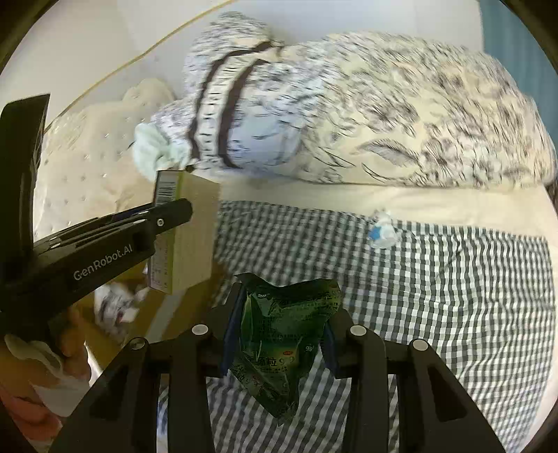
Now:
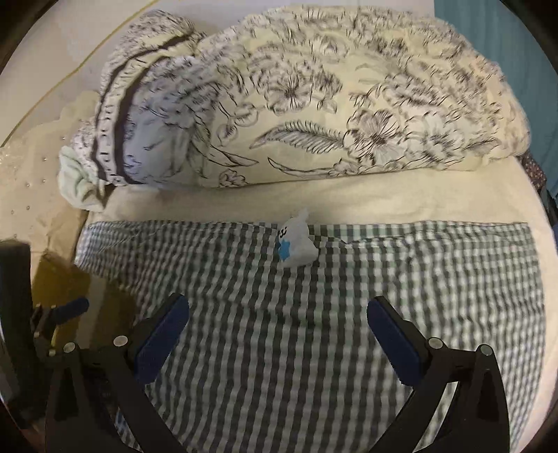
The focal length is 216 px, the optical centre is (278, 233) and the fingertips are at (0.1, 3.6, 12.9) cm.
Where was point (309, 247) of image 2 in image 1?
[392, 234]
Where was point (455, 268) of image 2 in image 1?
[489, 262]
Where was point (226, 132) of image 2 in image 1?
[332, 138]
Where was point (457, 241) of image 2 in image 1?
[491, 243]
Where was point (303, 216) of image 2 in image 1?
[388, 211]
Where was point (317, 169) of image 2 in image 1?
[397, 178]
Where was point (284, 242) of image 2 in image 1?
[375, 228]
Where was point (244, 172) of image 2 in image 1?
[342, 172]
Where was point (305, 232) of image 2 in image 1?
[391, 222]
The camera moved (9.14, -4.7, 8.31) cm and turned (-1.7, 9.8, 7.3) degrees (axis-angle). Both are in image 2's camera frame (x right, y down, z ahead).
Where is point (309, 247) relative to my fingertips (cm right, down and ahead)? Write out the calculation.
Same point in image 1: (392, 234)
Lens distortion: too large to triangulate
Depth ≈ 25.6 cm
Right of the camera = (x − centre x) × depth / focal length = (309 − 278) × 25.6 / 216 = 3.7 cm
Down from the camera = (y − centre y) × depth / focal length = (247 − 233) × 25.6 / 216 = 1.7 cm
From the fingertips = (right, down, depth) − fingertips = (3.7, 1.7, 25.6) − (0.1, 3.6, 12.9) = (3.6, -1.9, 12.7) cm
Is that point where the fingertips would close? no
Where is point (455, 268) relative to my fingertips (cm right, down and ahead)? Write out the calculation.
Same point in image 1: (489, 262)
Lens distortion: too large to triangulate
Depth ≈ 20.8 cm
Right of the camera ≈ 23.1 cm
Down from the camera ≈ 4.5 cm
From the fingertips = (right, down, depth) − fingertips = (23.1, 4.5, 20.8) − (0.1, 3.6, 12.9) = (23.0, 0.9, 7.9) cm
Is that point where the fingertips would close? no
